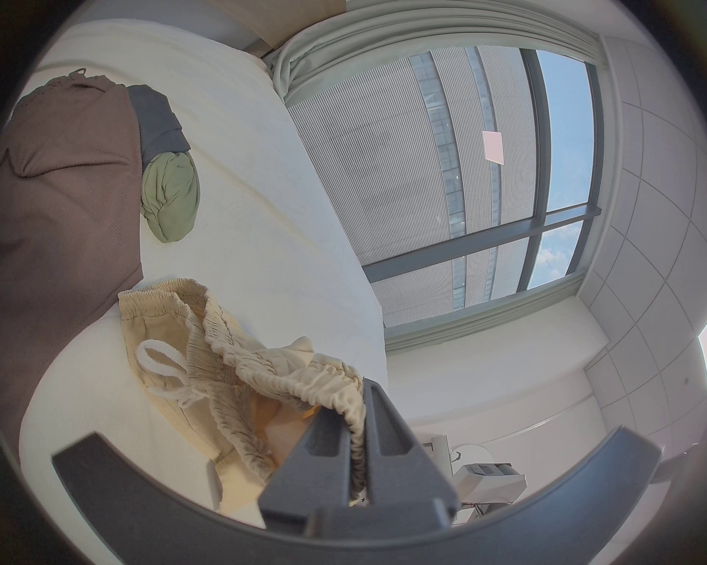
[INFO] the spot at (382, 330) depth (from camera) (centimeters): 148.0
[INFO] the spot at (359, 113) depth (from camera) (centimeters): 85.5
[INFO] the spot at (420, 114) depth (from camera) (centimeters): 84.0
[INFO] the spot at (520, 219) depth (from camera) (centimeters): 126.8
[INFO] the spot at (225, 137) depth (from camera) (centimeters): 31.5
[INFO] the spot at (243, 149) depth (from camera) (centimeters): 37.6
